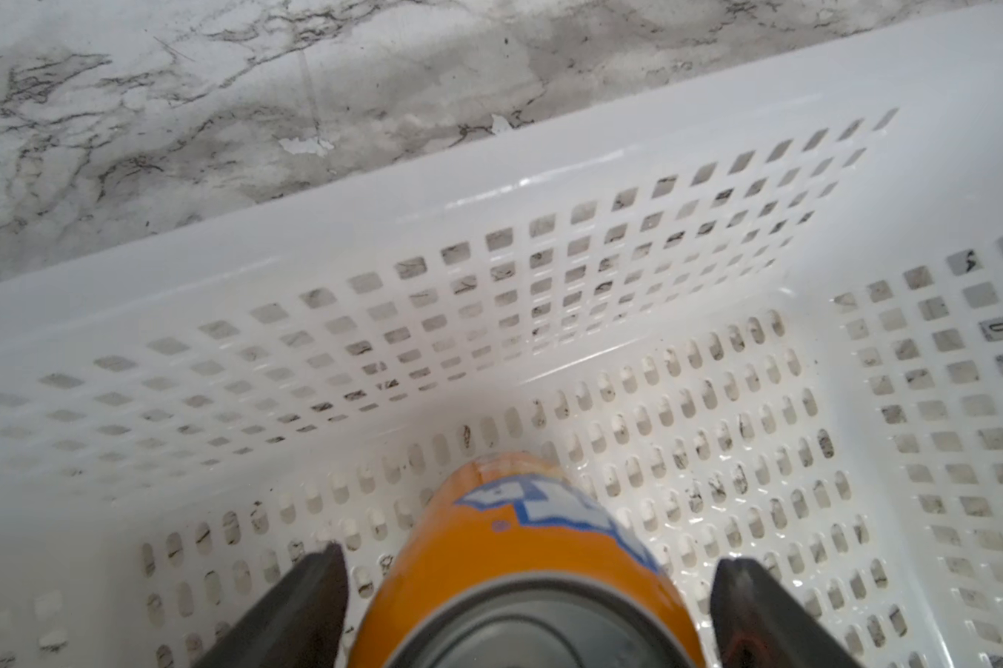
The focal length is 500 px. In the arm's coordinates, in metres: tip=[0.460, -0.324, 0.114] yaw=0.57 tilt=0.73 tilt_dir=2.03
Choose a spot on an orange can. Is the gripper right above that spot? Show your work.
Orange can: pixel (502, 560)
Spot straight below the gripper: (527, 579)
Error right in the image ~ -0.005 m
Error up in the image ~ 0.008 m
Image right, in the arm's axes = (cos(yaw), sin(yaw)) = (cos(0.57), sin(0.57)) = (0.842, 0.540)
Image up, in the arm's axes = (-sin(yaw), cos(yaw)) = (-0.540, 0.842)
Move = error right * image right + error up * image up = -0.005 * (0.842, 0.540) + 0.008 * (-0.540, 0.842) = (-0.009, 0.004) m
Target = tip + move = (0.460, -0.324) + (-0.009, 0.004) = (0.451, -0.320) m
Length of the move = sqrt((-0.009)**2 + 0.004**2) = 0.010 m
Lined up (within 0.02 m)? 0.010 < 0.02, so yes
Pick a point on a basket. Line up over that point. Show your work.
Basket: pixel (502, 175)
Spot straight below the gripper: (527, 579)
Error right in the image ~ -0.006 m
Error up in the image ~ 0.074 m
Image right, in the arm's axes = (cos(yaw), sin(yaw)) = (cos(0.57), sin(0.57)) = (0.842, 0.540)
Image up, in the arm's axes = (-sin(yaw), cos(yaw)) = (-0.540, 0.842)
Move = error right * image right + error up * image up = -0.006 * (0.842, 0.540) + 0.074 * (-0.540, 0.842) = (-0.045, 0.059) m
Target = tip + move = (0.460, -0.324) + (-0.045, 0.059) = (0.415, -0.265) m
Length of the move = sqrt((-0.045)**2 + 0.059**2) = 0.074 m
Already lined up (within 0.02 m)? 0.074 >= 0.02, so no
